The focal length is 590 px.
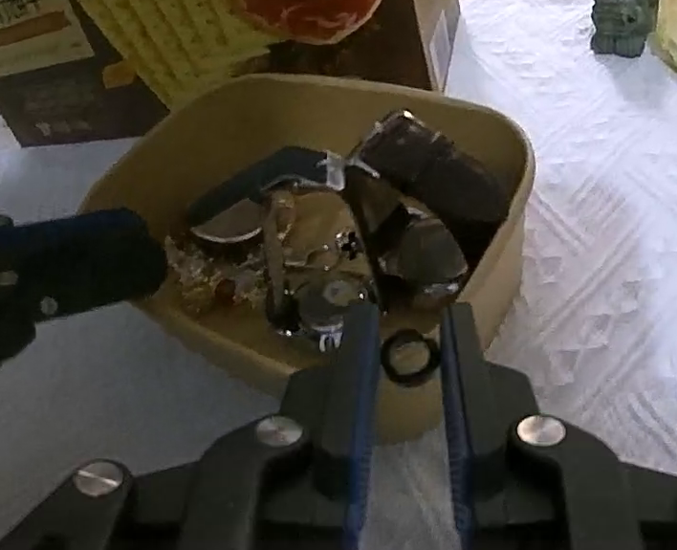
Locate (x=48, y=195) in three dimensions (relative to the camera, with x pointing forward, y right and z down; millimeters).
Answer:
(342, -187, -43)

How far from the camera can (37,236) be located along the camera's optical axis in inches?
5.95

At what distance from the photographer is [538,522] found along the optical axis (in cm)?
7.1

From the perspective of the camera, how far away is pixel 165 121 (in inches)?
9.73

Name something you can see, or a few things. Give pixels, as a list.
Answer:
- black ring [408,356]

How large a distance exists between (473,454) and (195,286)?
170 mm

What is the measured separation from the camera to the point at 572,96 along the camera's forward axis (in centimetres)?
26.4

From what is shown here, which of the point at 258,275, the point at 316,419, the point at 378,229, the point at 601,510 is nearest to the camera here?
the point at 601,510

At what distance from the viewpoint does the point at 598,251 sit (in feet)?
0.665

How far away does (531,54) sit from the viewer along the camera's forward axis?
0.297 m

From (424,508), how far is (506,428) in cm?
9.4

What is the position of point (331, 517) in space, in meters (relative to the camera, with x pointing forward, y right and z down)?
(0.074, -0.002, 0.033)

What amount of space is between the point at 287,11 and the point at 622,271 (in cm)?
19.1

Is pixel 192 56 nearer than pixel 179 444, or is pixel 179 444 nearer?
pixel 179 444

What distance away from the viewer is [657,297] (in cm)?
18.2

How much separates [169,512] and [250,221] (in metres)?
0.178

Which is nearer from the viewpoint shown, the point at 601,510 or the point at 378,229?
the point at 601,510

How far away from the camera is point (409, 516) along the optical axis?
165 millimetres
